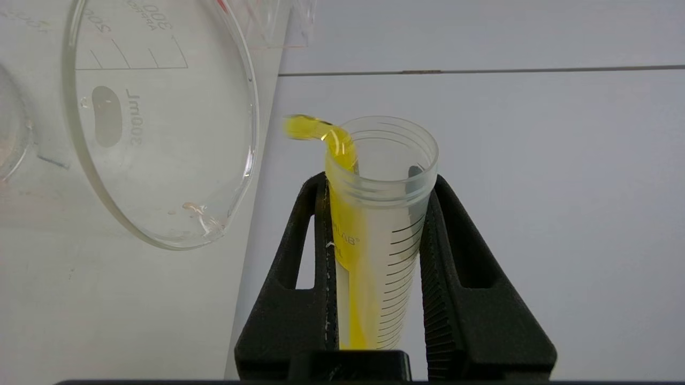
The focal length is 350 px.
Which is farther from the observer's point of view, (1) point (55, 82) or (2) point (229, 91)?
(2) point (229, 91)

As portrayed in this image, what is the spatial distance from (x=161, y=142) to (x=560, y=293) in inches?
13.91

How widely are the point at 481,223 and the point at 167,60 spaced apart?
304 millimetres

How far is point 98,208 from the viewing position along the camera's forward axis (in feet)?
0.61

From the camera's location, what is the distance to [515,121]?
370 mm

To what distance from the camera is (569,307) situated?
0.31 m

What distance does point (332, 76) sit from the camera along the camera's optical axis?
1.386 feet

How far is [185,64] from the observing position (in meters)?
0.25

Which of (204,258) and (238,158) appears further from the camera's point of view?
(238,158)

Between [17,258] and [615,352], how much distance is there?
41.5 cm

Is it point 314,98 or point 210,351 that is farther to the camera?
point 314,98

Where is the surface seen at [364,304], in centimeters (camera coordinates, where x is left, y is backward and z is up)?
(-0.6, -11.2, -3.5)

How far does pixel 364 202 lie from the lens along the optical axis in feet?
0.29

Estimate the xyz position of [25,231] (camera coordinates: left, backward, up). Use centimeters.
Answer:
(13.9, -15.1, -1.5)

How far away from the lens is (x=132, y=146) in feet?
0.68

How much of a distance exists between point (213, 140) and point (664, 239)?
1.351 feet

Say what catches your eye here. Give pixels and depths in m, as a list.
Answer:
- test tube [374,224]: 0.092 m

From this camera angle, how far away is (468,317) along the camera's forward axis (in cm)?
6.4
